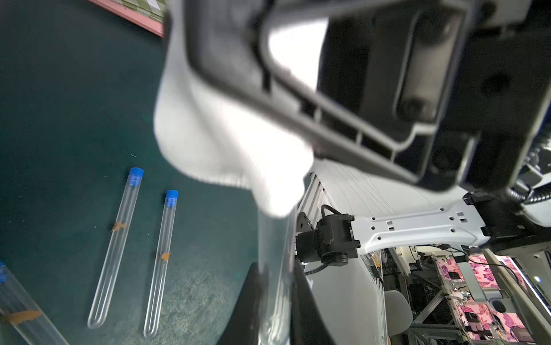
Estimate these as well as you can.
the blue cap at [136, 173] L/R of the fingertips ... left
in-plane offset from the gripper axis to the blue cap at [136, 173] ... 0.178 meters to the left, 0.033 meters down
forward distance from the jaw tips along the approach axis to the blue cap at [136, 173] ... 0.160 meters
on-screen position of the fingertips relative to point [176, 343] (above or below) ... above
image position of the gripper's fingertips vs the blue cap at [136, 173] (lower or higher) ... lower
